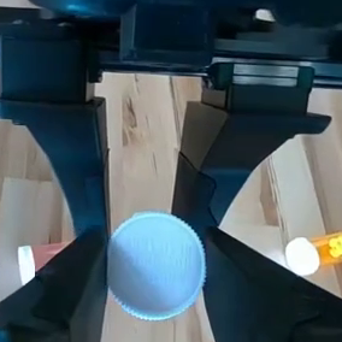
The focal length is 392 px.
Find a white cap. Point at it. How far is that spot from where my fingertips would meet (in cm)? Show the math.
Where the fingertips would meet: at (160, 246), depth: about 11.0 cm
White cap: at (154, 265), depth: about 9.7 cm
Forward = object depth - fingertip depth = 9.7 - 11.0 = -1.3 cm
Right of the fingertips: about -0.3 cm
Down from the fingertips: about 0.3 cm
Distance = sqrt(forward^2 + right^2 + down^2) = sqrt((-1.3)^2 + (-0.3)^2 + 0.3^2) = 1.4 cm
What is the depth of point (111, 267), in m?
0.10
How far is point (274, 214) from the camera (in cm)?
32.3
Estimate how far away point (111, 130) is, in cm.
32.2
